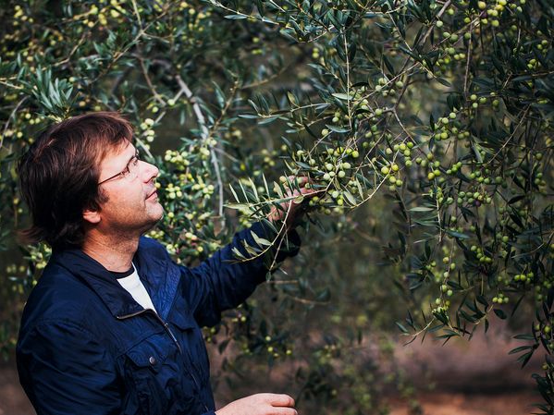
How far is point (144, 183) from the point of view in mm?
2521

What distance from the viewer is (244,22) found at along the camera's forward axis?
403 cm

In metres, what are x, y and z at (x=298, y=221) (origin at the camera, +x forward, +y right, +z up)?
(2.73, 0.08, -0.05)

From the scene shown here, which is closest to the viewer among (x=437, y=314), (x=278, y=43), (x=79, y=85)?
(x=437, y=314)

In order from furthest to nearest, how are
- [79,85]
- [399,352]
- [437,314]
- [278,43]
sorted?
[399,352], [278,43], [79,85], [437,314]

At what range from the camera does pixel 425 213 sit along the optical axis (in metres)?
3.99

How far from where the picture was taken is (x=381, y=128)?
3166 millimetres

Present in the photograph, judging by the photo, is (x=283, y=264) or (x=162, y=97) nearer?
(x=162, y=97)

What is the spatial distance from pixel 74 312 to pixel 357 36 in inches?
70.1

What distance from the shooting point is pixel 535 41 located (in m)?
2.31

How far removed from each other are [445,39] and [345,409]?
369 cm

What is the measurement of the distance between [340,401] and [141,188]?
369 centimetres

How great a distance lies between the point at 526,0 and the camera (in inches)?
106

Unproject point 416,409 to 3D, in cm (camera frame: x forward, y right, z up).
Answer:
(581, 105, -152)

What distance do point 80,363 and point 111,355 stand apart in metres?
0.10

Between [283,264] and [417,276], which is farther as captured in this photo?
[283,264]

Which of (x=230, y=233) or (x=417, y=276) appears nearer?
(x=417, y=276)

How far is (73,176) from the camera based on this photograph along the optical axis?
246cm

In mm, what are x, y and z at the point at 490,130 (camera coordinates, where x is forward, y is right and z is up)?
(2524, 698, 251)

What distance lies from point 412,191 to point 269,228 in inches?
43.9

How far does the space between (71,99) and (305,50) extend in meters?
1.58

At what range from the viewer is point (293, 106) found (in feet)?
8.80

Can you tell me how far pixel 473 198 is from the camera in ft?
8.20
